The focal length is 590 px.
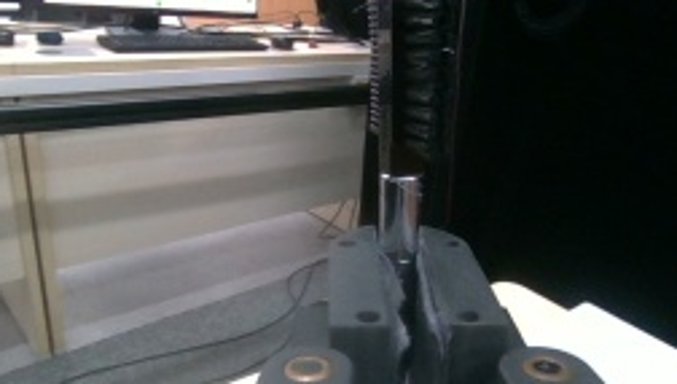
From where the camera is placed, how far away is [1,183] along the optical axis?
123.6 centimetres

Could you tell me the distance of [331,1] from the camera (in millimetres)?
2126

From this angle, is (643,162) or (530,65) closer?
(643,162)

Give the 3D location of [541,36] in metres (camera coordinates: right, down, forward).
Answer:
(0.482, -0.368, 1.416)

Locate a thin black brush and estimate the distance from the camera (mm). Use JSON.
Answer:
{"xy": [407, 65], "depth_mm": 92}

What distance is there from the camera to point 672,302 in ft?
4.005

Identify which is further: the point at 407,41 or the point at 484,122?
the point at 484,122

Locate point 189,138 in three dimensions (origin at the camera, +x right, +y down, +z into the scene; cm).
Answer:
(-38.2, -13.5, 151.0)

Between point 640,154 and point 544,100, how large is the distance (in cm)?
27.6

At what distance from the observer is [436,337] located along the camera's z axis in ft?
0.256

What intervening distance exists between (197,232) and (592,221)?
40.27 inches

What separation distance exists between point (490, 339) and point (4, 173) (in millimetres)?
1368

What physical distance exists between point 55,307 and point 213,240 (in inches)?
26.45

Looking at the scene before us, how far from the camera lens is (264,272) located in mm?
1990

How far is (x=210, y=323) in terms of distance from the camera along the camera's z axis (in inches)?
66.34

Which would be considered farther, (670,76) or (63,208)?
(63,208)

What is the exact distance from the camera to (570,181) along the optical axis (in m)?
1.398

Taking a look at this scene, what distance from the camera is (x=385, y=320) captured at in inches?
3.02
